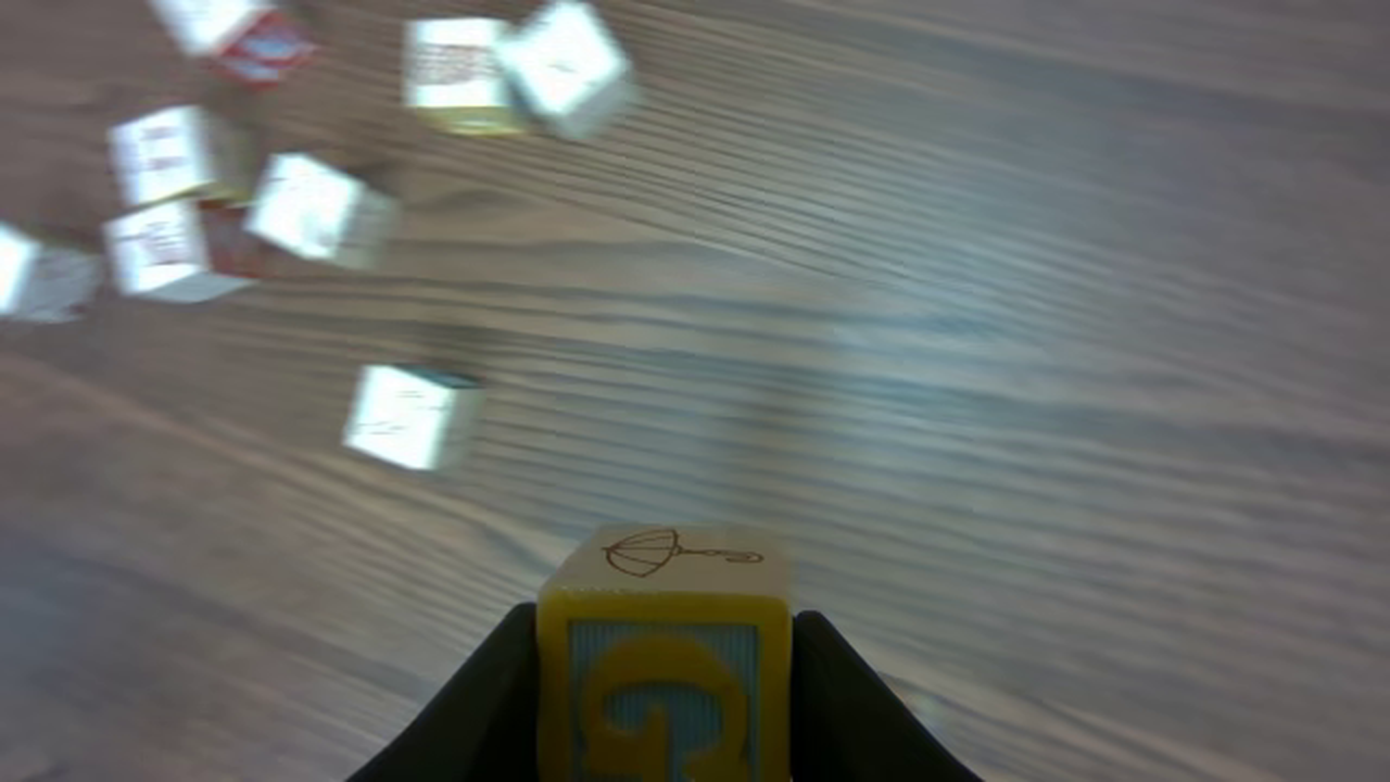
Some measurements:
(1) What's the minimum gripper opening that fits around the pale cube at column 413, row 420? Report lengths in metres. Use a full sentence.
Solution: Measured across, the pale cube at column 413, row 420 comes to 0.041 metres.
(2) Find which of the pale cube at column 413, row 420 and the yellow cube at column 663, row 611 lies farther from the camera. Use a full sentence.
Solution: Between the pale cube at column 413, row 420 and the yellow cube at column 663, row 611, the object deeper in the scene is the pale cube.
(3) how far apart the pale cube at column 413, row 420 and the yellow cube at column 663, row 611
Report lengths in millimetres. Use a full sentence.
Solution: The yellow cube at column 663, row 611 lies at a distance from the pale cube at column 413, row 420 of about 186 millimetres.
